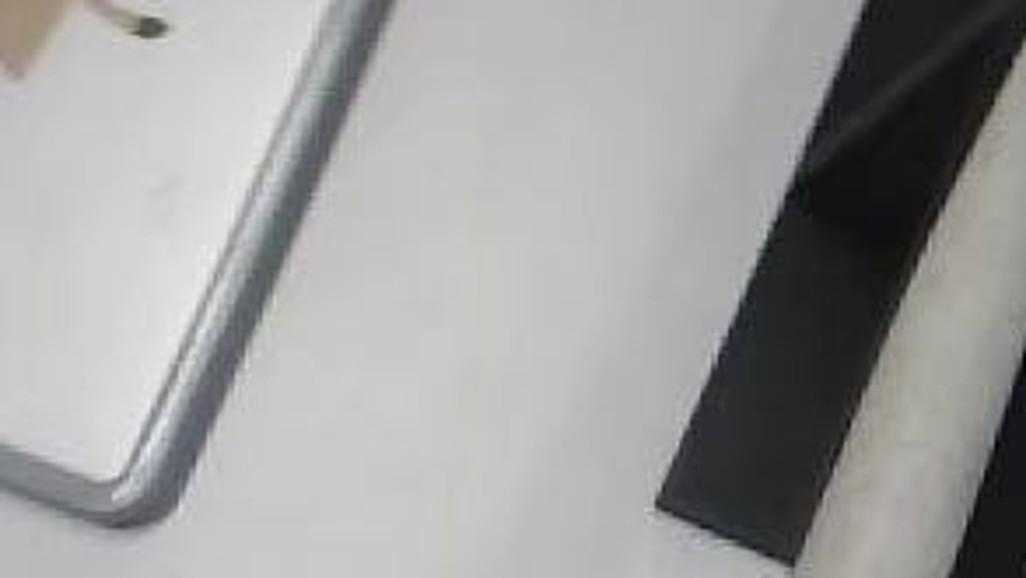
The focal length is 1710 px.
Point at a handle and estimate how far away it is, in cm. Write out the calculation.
Pixel: (873, 569)
Edges: (848, 435), (979, 483)
Size in the image = √((979 − 848)² + (483 − 435)²) = 140 px
True size ≈ 1.8 cm
Distance = focal length × true size / size in the image = 1710 × 1.8 / 140 = 22.0 cm
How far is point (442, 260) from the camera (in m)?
0.377
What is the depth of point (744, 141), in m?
0.380
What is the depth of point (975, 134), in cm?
26.0
